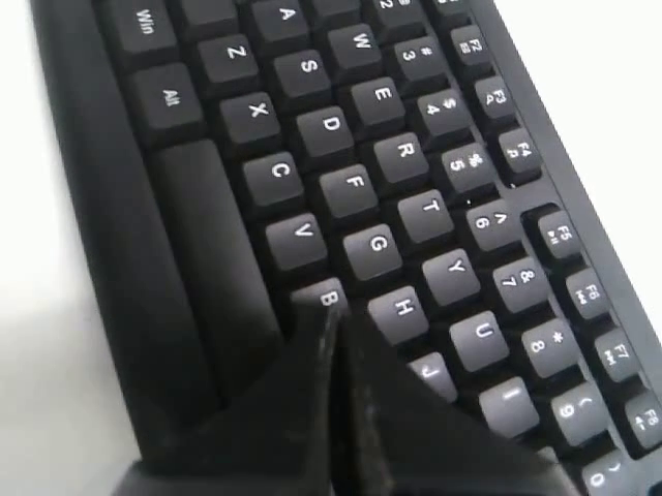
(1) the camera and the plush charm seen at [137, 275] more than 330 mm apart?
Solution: This image doesn't seem to have a plush charm in it.
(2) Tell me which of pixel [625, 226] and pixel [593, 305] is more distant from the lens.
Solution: Pixel [625, 226]
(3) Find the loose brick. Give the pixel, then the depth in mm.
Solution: I can't answer that: there isn't a loose brick in the photo.
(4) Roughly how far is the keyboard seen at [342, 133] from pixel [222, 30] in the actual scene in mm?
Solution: 46 mm
